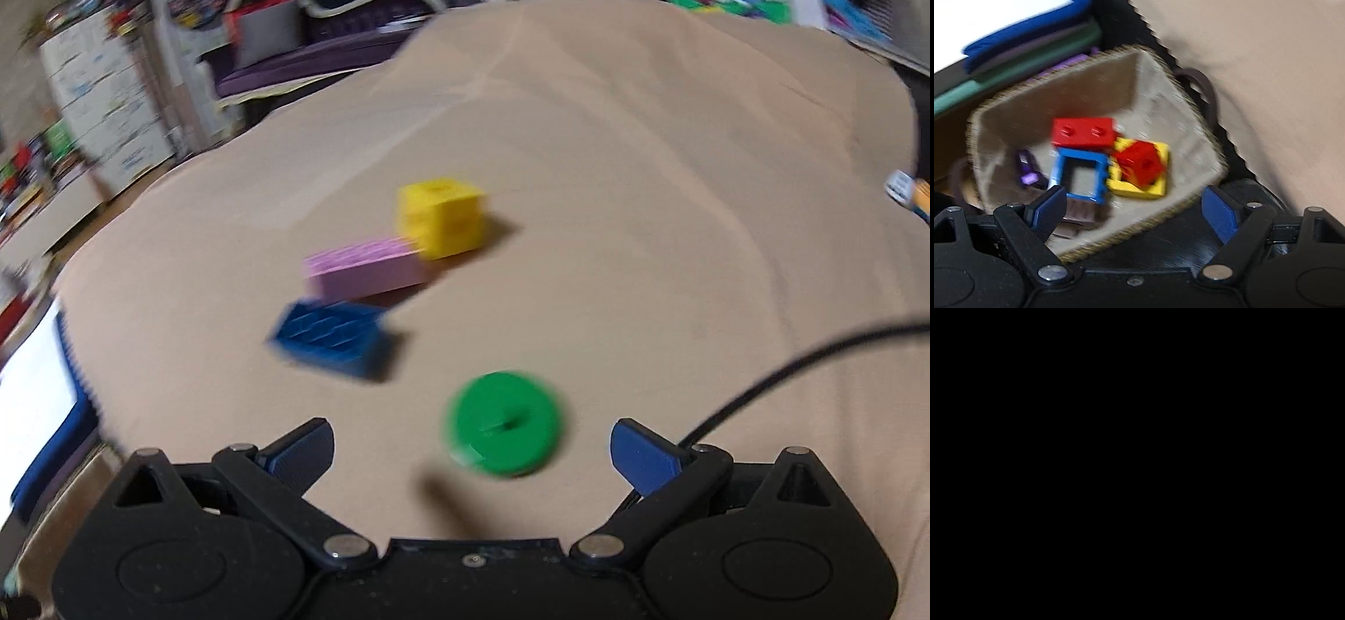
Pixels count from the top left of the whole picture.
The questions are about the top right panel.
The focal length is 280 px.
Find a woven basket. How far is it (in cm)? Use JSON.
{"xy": [1190, 106], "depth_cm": 28.4}
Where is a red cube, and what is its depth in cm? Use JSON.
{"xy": [1140, 162], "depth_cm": 28.5}
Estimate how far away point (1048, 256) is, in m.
0.066
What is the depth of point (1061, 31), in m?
0.398
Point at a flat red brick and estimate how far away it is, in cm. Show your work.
Location: (1083, 132)
Edges: (1051, 134), (1116, 134)
Size in pixels = 1116 - 1051 = 65 px
Actual size ≈ 7.5 cm
Distance = focal length · actual size / size in pixels = 280 · 7.5 / 65 = 32.3 cm
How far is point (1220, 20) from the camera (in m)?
0.280
